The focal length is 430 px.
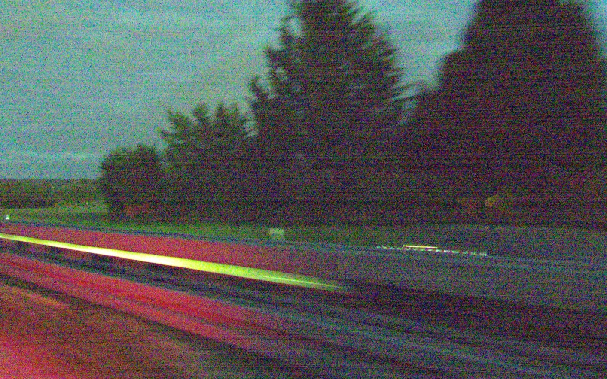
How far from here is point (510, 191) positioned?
19.7 m

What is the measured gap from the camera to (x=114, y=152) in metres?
38.2

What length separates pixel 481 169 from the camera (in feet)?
64.2

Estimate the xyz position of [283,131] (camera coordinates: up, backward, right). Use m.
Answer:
(3.51, -26.87, -1.29)

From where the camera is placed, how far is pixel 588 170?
17.7 meters

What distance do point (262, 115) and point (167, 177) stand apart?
11.8 metres

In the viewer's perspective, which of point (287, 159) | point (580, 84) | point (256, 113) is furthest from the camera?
point (256, 113)

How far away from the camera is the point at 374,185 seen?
22604mm

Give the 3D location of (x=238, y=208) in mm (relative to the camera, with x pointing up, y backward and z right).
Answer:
(-1253, -28895, -4474)

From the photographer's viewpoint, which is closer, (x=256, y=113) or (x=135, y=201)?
(x=256, y=113)

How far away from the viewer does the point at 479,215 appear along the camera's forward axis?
2022 cm

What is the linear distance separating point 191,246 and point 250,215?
9183mm

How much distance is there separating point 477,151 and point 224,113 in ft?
58.3

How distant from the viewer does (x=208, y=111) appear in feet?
113

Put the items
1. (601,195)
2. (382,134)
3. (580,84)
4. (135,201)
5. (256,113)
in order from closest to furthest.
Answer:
(580,84) < (601,195) < (382,134) < (256,113) < (135,201)

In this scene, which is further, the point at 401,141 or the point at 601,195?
the point at 401,141

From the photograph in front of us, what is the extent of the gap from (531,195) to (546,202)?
59 centimetres

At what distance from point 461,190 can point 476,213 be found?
4.10 feet

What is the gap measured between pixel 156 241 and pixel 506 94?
17.0m

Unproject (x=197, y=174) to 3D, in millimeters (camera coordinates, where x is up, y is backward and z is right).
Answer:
(1182, -32817, -8294)

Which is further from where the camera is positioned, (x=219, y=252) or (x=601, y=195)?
(x=601, y=195)

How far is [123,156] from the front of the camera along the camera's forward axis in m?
37.9

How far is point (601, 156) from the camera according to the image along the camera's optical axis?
17.5 meters
